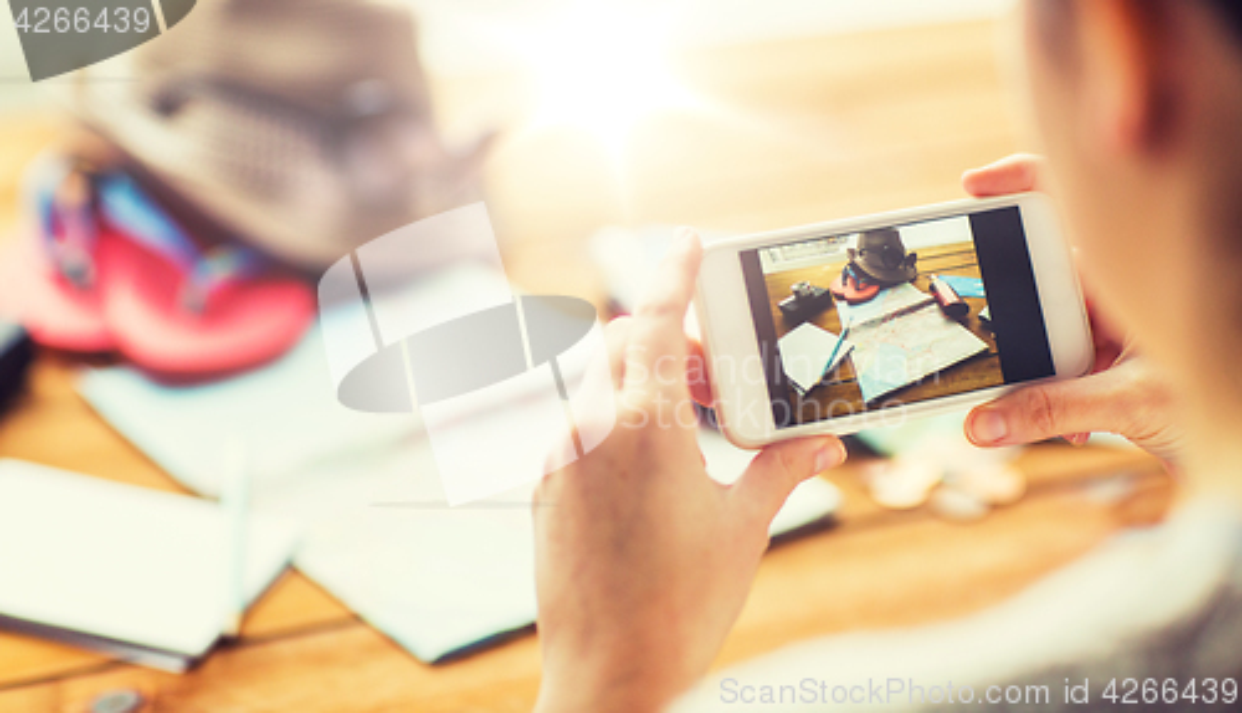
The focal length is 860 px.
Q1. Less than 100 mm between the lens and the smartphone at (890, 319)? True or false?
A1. false

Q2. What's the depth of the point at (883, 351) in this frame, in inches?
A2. 10.7

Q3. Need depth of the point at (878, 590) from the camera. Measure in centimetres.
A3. 29.4

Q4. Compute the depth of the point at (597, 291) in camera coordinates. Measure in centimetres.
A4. 37.6

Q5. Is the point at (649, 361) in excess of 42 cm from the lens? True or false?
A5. false

